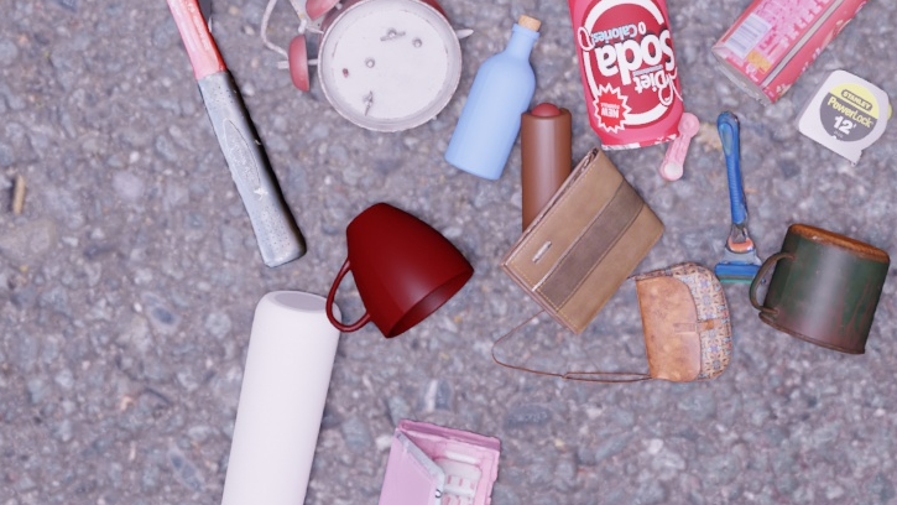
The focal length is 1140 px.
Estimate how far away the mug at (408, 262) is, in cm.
89.4
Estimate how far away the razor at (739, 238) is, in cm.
92.3
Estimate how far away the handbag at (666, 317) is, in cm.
92.2
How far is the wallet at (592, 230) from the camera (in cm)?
89.2
